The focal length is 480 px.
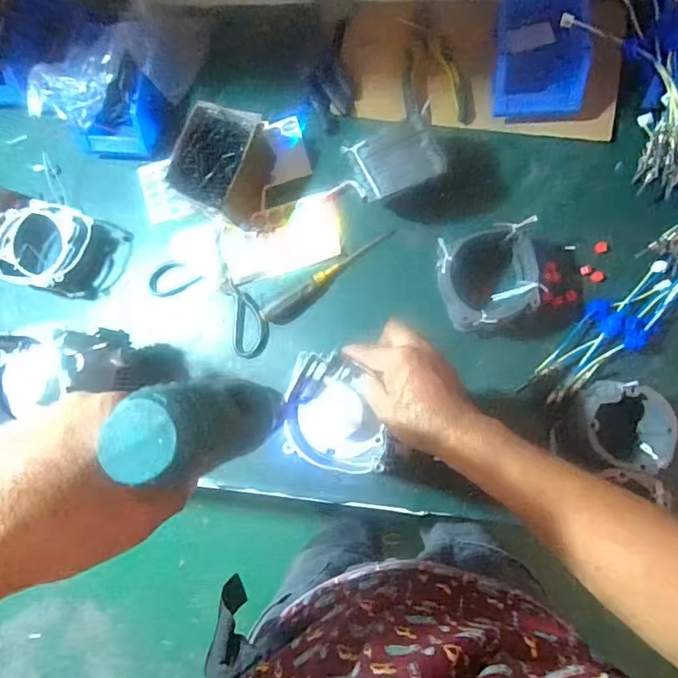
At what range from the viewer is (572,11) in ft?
2.06

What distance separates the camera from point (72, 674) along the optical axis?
1469 millimetres

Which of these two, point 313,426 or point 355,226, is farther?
point 355,226

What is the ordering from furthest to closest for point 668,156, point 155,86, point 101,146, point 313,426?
1. point 101,146
2. point 155,86
3. point 668,156
4. point 313,426

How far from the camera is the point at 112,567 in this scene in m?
1.43

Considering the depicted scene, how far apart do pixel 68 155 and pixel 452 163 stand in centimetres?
62.0

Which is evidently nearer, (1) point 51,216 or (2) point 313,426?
(2) point 313,426

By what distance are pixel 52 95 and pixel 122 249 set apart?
23.7 centimetres

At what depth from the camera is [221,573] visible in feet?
4.84

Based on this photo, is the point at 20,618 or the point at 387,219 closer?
the point at 387,219

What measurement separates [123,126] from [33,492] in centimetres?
73.6

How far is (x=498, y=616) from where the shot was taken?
37.4 centimetres

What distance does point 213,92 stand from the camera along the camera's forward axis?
2.456 feet

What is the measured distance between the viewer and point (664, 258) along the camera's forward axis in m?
0.64

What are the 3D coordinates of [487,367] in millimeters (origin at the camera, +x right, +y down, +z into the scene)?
(207, 39, 673)

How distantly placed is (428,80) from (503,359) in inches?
16.45

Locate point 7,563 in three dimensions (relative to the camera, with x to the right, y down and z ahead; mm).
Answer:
(-144, 97, 209)

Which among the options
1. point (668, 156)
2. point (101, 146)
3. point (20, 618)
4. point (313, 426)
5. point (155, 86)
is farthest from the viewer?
point (20, 618)

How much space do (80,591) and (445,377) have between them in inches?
59.49

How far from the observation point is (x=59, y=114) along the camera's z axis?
72.6 centimetres

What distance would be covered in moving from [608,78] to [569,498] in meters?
0.60

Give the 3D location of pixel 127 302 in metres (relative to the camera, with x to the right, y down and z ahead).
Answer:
(-0.335, -0.058, 0.767)

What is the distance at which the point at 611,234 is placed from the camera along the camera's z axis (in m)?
0.66
